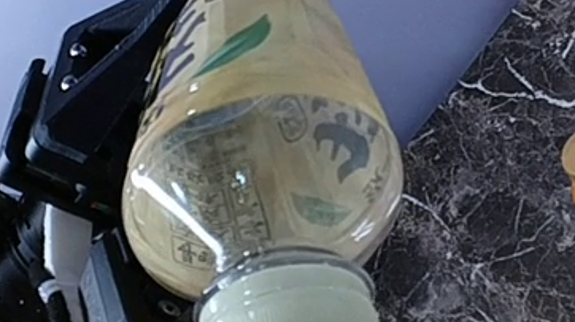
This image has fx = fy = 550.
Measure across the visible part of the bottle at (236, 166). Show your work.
True size ≈ 5.5 cm
Edge pixels: (130, 159), (401, 178)
Apparent size = √((401 − 130)² + (178 − 159)²) = 272 px
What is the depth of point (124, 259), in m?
0.149
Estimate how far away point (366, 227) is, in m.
0.101
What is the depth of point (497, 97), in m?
0.599
